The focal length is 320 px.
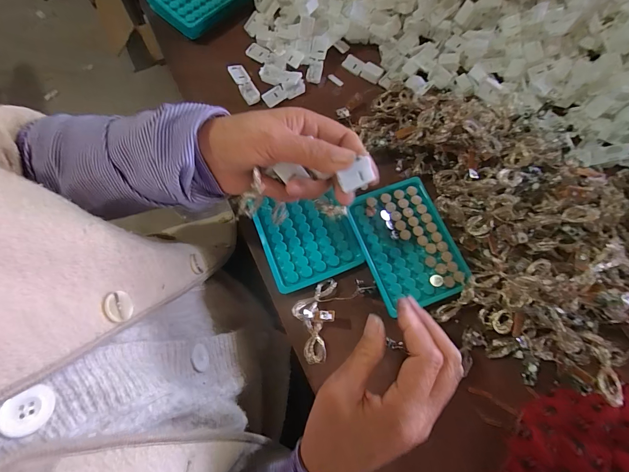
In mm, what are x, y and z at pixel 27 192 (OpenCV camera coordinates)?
(-195, -30, 215)

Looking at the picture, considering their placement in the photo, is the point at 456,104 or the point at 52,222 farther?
the point at 456,104

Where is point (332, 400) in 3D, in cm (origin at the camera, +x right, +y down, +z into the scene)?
(1.3, 11.5, 22.0)

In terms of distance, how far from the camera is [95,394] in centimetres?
19.6

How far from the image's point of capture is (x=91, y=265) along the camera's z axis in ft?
0.72

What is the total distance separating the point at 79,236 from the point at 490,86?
0.46m

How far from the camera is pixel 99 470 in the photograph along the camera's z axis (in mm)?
177

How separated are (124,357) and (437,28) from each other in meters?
0.51

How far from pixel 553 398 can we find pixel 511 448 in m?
0.06

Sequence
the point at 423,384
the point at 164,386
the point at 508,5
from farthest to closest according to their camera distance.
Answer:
the point at 508,5 → the point at 164,386 → the point at 423,384

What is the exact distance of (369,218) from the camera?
0.35 meters

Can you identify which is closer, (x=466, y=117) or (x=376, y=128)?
(x=466, y=117)

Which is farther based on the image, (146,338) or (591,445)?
(591,445)

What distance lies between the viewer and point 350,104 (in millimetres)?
399

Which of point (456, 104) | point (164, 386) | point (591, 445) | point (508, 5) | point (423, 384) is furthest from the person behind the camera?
point (508, 5)

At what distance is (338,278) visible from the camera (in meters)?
0.34

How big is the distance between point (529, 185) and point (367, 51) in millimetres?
277

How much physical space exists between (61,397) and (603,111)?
1.930ft

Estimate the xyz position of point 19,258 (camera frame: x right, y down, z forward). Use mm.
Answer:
(-173, 13, 186)

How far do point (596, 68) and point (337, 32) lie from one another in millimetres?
324

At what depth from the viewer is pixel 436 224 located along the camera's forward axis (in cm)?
34.2

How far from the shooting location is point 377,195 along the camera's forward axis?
350 millimetres

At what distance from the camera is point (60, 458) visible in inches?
6.54
